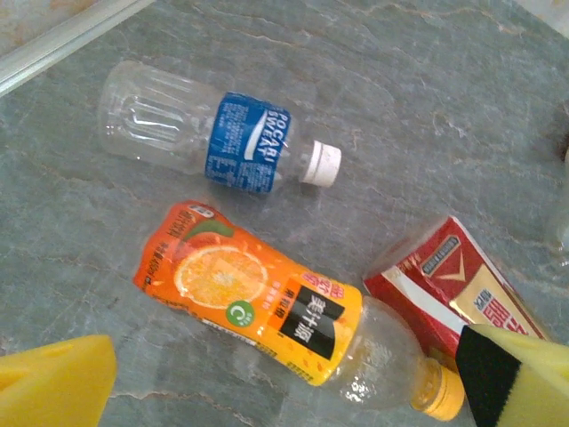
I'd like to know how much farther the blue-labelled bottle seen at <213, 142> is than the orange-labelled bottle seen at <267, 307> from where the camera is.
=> approximately 3.1 cm
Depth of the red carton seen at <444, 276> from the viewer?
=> approximately 20.7 cm
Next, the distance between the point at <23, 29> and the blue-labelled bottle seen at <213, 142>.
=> approximately 26.1 cm
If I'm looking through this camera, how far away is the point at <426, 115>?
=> approximately 33.0 cm
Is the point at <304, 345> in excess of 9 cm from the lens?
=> yes
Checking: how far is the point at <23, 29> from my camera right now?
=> approximately 32.7 cm
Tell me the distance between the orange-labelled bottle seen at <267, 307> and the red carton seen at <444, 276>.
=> approximately 10.8 cm
